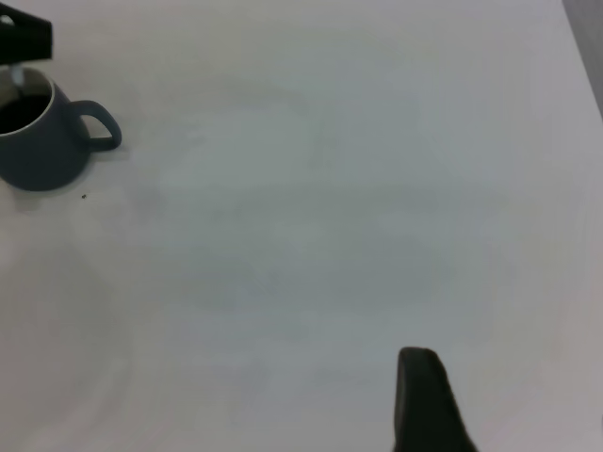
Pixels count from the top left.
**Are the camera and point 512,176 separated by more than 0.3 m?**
Yes

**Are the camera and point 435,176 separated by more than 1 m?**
No

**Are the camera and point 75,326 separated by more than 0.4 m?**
Yes

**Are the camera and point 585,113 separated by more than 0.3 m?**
Yes

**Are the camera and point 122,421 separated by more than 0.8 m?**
No

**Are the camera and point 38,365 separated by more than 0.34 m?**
Yes

